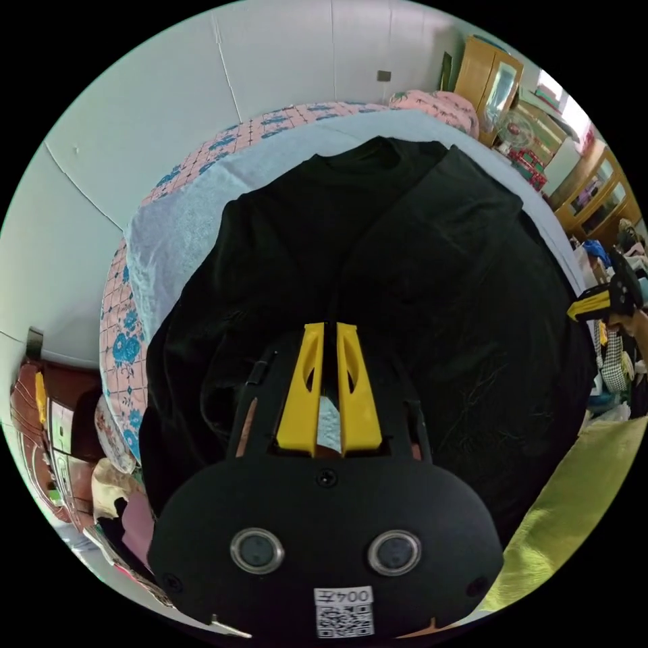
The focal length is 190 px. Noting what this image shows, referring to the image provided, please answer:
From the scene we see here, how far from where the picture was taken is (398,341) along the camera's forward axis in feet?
0.809

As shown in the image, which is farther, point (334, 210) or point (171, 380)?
point (334, 210)

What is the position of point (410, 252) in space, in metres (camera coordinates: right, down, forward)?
(0.135, -0.124, 0.274)

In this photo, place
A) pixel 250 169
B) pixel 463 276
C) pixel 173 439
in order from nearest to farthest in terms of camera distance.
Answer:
pixel 173 439, pixel 463 276, pixel 250 169

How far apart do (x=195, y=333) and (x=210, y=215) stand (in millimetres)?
287

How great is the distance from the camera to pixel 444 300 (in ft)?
0.857

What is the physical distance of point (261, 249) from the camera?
0.277 meters

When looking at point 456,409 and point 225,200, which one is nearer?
point 456,409

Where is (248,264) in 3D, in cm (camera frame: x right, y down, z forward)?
(-12.2, -10.3, 27.5)

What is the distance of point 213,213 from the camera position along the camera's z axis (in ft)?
1.121

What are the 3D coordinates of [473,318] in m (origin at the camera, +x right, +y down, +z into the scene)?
(0.246, -0.020, 0.263)

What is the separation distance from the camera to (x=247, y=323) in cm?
25.5

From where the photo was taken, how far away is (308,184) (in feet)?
1.063

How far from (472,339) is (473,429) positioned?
5.78 inches

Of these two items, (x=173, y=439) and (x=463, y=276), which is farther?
(x=463, y=276)

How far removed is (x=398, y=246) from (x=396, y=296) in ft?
0.289

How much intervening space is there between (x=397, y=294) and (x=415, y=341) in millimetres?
71

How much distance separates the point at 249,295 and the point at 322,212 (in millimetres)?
190

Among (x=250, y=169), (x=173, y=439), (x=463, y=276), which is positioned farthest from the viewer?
(x=250, y=169)

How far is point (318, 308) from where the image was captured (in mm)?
255

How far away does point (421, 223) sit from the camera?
0.288 meters

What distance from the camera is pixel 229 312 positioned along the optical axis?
0.857ft

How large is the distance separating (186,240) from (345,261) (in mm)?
353
